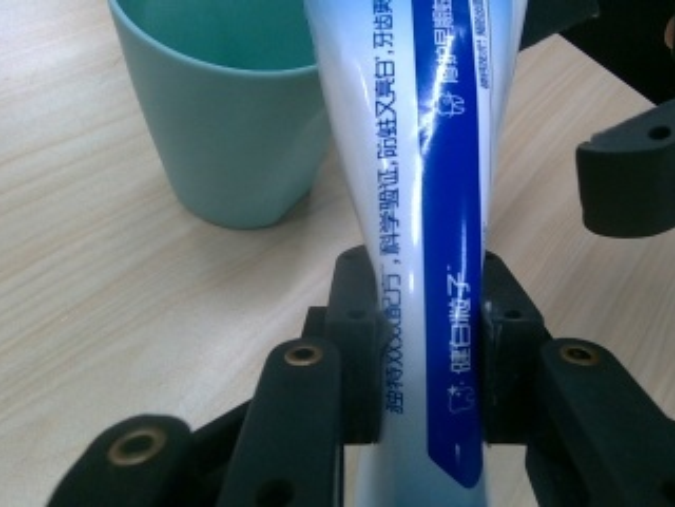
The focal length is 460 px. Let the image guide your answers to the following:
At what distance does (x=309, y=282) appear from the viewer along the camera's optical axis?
0.727 ft

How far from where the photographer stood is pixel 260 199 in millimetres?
204

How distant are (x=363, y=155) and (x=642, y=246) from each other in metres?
0.281

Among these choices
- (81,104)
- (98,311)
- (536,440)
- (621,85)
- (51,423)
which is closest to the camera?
(536,440)

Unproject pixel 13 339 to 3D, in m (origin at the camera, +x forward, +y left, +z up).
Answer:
(0.185, 0.125, -0.033)

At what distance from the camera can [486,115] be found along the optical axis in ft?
0.263

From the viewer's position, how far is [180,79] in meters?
0.141

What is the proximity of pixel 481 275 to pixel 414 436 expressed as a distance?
0.103 feet

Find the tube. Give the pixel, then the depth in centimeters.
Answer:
(431, 212), 8.1 centimeters

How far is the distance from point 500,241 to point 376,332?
0.203 metres

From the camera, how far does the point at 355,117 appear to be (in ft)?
0.273

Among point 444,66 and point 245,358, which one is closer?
point 444,66

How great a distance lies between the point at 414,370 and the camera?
81 millimetres

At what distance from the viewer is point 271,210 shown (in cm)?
21.7

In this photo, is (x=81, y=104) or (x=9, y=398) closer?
(x=9, y=398)

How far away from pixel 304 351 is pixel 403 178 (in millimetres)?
35

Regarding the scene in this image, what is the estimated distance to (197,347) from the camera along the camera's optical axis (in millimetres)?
197

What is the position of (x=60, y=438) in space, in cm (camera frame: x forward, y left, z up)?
(17.2, 10.0, -6.7)
